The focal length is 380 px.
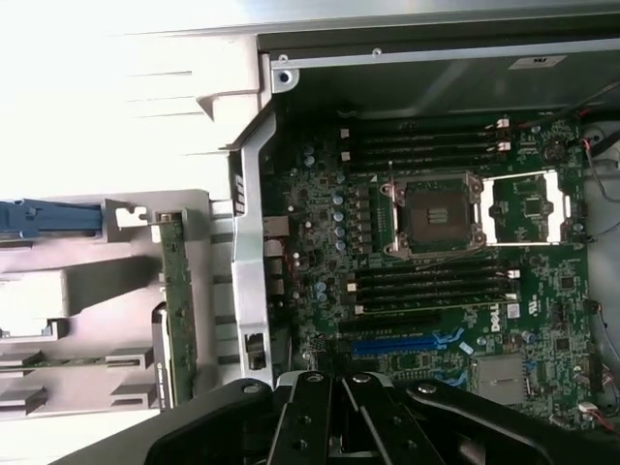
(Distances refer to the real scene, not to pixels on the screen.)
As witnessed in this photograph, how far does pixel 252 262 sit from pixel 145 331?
0.726ft

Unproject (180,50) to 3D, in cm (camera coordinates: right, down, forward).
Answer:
(-12.3, -17.9, 36.2)

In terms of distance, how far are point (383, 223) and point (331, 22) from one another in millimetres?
198

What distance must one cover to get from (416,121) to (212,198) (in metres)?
0.204

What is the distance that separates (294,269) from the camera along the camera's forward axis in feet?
1.146

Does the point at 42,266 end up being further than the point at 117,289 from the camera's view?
Yes

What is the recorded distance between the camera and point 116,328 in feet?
1.195

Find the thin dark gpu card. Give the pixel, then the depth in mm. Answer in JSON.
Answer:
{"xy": [179, 281], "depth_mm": 315}

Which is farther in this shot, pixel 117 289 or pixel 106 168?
pixel 106 168

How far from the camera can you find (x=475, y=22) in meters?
0.202

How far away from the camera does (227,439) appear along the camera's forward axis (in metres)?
0.092

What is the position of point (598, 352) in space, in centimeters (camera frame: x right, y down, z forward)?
(27.9, 11.1, 36.4)

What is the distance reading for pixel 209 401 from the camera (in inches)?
3.69

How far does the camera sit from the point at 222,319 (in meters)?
0.370

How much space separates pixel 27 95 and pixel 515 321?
51.5 centimetres

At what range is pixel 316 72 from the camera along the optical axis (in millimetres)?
209

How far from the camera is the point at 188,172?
1.200 feet
